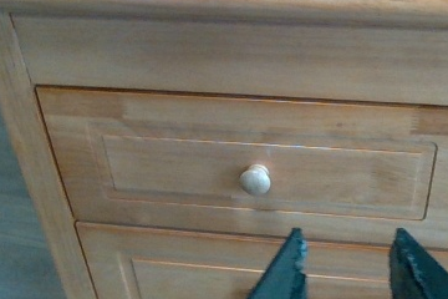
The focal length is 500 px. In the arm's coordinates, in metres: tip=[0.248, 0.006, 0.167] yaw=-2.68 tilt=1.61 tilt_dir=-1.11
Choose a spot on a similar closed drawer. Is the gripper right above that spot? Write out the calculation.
Similar closed drawer: at (222, 277)
Spot straight below the gripper: below the image
Offset right in the image: about -0.090 m
Offset up in the image: about 0.296 m
Image right, in the arm's axes = (cos(yaw), sin(yaw)) = (cos(-2.68), sin(-2.68)) = (-0.895, -0.445)
Image up, in the arm's axes = (-sin(yaw), cos(yaw)) = (0.445, -0.895)
Move = offset right * image right + offset up * image up = -0.090 * (-0.895, -0.445) + 0.296 * (0.445, -0.895) = (0.212, -0.225) m
Target = tip + move = (0.248, 0.006) + (0.212, -0.225) = (0.460, -0.219) m
Length of the move = sqrt(0.212^2 + (-0.225)^2) = 0.309 m
Lined up (within 0.02 m)? 0.309 >= 0.02, so no
